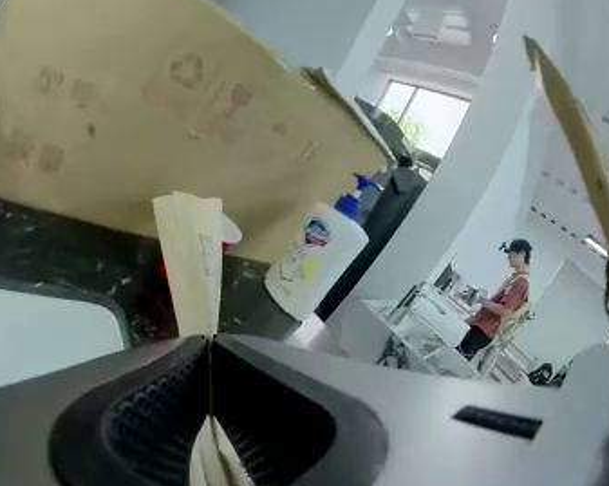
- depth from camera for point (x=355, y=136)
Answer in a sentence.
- It's 37.3 centimetres away.
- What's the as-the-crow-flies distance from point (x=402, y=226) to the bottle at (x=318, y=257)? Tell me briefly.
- Somewhere around 108.2 centimetres.
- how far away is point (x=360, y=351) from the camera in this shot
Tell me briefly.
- Approximately 84.1 centimetres.
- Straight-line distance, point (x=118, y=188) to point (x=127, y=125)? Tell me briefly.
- Just about 7.2 centimetres.
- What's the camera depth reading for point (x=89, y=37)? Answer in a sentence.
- The depth is 13.4 centimetres.
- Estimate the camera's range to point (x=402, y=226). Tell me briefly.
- 133.8 centimetres, roughly.
